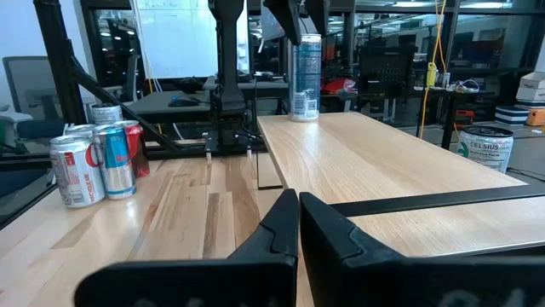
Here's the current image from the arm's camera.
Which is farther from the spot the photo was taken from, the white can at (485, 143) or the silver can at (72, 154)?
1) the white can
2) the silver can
2
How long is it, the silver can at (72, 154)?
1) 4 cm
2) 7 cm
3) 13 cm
3
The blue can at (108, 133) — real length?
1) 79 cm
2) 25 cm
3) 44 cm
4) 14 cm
4
